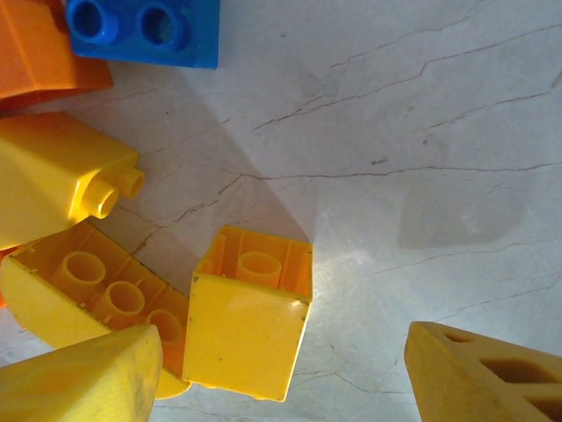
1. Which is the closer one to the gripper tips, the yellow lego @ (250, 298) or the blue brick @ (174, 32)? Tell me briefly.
Should be the yellow lego.
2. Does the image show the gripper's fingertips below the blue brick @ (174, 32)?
Yes.
